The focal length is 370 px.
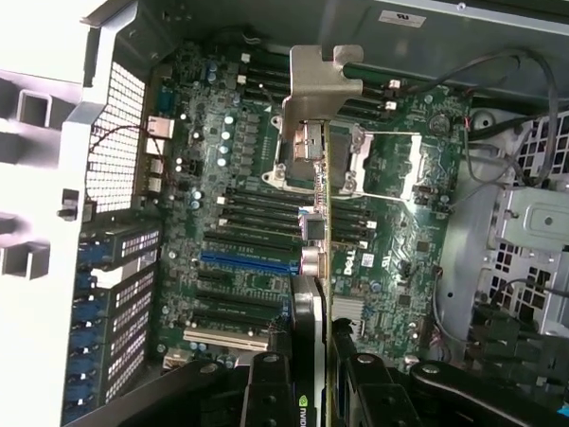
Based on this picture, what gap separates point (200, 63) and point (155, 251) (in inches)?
7.41

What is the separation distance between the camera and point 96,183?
10.70 inches

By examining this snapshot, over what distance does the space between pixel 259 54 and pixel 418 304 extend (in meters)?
0.298

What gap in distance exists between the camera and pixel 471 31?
251mm

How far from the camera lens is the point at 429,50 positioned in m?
0.302

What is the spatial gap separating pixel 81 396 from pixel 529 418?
0.292 m

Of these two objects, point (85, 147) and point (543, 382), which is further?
point (543, 382)

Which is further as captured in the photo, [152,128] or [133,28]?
[152,128]

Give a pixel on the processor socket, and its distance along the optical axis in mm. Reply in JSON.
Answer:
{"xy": [340, 161], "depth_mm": 370}

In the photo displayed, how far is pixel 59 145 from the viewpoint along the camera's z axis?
0.389 m

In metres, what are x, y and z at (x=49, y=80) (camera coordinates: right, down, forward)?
(-0.240, -0.137, 0.384)

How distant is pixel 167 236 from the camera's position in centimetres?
38.0

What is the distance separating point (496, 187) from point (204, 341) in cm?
34.1

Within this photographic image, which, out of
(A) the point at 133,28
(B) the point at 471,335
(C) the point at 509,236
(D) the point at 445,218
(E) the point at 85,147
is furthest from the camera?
(D) the point at 445,218

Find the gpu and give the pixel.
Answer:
[321, 226]

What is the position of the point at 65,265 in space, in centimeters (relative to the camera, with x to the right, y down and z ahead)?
(-13.5, 3.2, 23.0)

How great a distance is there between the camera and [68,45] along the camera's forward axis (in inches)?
15.13

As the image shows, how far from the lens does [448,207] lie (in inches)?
14.34

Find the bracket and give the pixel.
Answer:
(315, 84)

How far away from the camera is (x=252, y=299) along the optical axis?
38.1 cm
